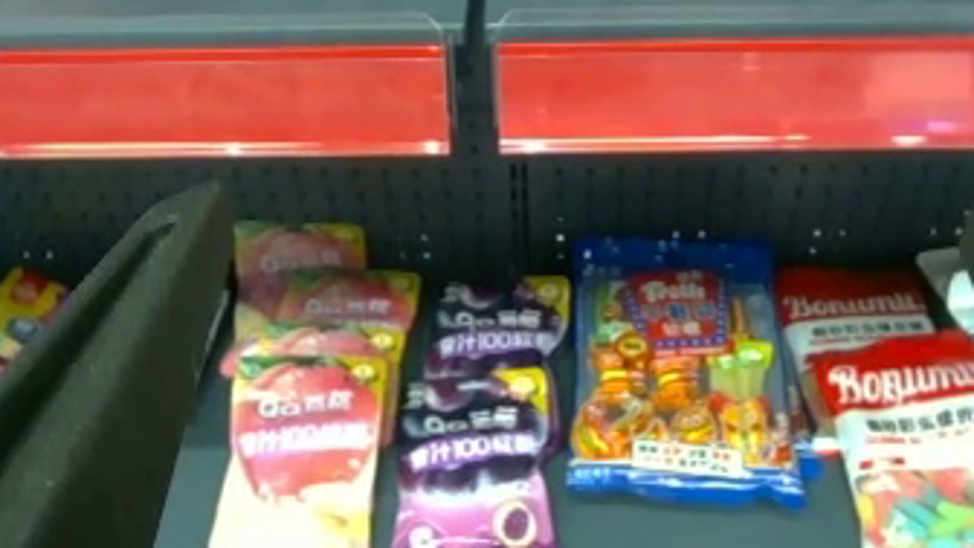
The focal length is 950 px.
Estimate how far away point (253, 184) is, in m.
0.799
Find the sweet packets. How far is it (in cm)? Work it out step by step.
Pixel: (679, 363)
Endpoints: (575, 368), (786, 374)
Size in the image = √((786 − 575)² + (374 − 368)²) = 211 px
Actual size ≈ 15.7 cm
Depth = focal length × actual size ÷ size in the image = 950 × 15.7 ÷ 211 = 70.7 cm
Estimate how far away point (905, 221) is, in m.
0.803
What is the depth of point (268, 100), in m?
0.349
